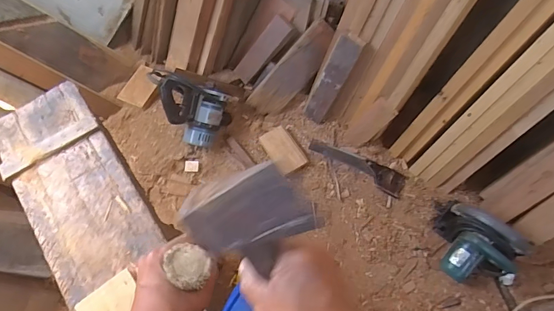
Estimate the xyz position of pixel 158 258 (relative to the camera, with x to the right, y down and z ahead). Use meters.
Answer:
(-0.127, 0.110, 0.415)

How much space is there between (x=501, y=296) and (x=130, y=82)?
142.8 centimetres

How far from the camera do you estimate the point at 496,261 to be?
1.083m

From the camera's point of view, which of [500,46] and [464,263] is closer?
[500,46]

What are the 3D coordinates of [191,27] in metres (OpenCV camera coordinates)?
(-0.289, -0.432, 1.311)

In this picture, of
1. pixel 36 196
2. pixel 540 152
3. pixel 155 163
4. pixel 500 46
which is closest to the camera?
pixel 36 196

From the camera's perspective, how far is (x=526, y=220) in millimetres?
1153

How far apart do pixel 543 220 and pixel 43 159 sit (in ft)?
4.213

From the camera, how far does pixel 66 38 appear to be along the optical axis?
4.023 feet

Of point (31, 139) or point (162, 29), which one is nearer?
point (31, 139)

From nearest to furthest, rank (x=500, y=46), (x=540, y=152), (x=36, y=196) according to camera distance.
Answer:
(x=36, y=196) → (x=500, y=46) → (x=540, y=152)

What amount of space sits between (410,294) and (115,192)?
937mm

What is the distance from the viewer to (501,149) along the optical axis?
107.8 cm

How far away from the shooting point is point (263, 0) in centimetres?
135.0

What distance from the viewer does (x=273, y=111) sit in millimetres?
1386

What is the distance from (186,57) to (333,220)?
766mm

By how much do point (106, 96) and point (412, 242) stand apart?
116.7 centimetres

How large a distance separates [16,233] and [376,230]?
1058mm

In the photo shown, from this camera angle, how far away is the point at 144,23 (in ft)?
4.785

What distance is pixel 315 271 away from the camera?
34.3cm

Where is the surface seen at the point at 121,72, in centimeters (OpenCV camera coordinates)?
(-56.8, -30.4, 141.4)

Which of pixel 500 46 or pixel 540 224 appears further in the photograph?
pixel 540 224

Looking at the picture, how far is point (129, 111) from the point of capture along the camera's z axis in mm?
1372
